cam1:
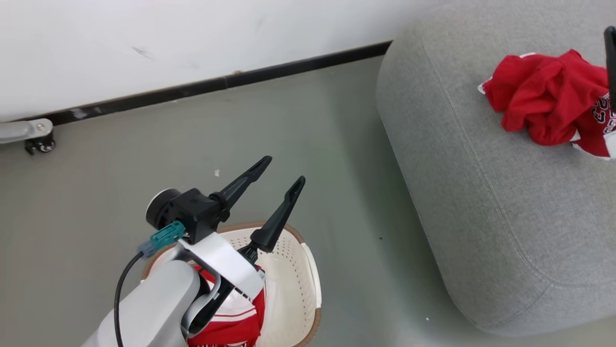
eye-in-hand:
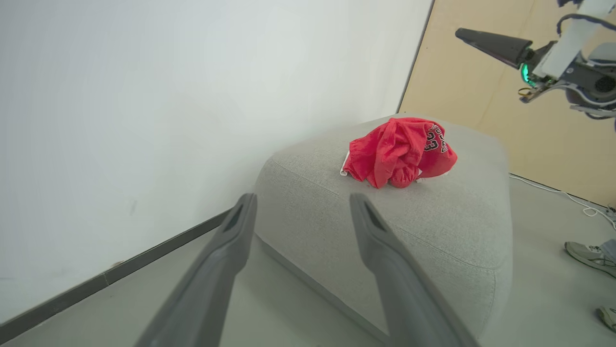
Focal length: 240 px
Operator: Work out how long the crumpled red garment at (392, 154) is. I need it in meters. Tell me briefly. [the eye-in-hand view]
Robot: The longest measurement of the crumpled red garment at (392, 154) is around 0.197 metres.
